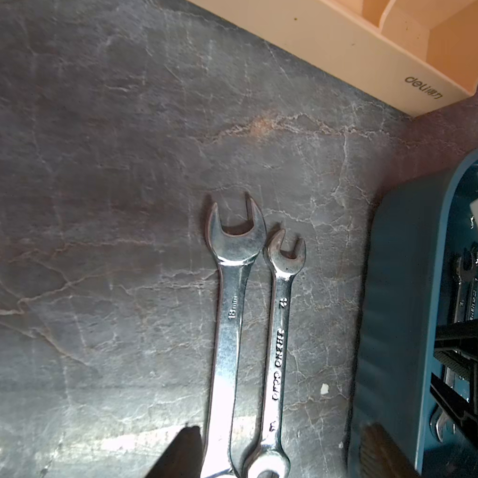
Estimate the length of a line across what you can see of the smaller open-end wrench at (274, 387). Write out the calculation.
Real size ≈ 12.2 cm
Opposite edges: (266, 471), (288, 257)
Size in pixels = sqrt((288 - 266)^2 + (471 - 257)^2) = 215 px
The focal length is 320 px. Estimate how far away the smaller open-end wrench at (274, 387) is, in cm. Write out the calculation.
Depth = focal length * real size / size in pixels = 320 * 12.2 / 215 = 18.2 cm
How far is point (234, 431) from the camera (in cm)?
18.5
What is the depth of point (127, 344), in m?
0.156
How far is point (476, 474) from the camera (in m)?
0.268
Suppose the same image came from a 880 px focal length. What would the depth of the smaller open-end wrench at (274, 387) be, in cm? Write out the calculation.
Depth = focal length * real size / size in pixels = 880 * 12.2 / 215 = 49.9 cm
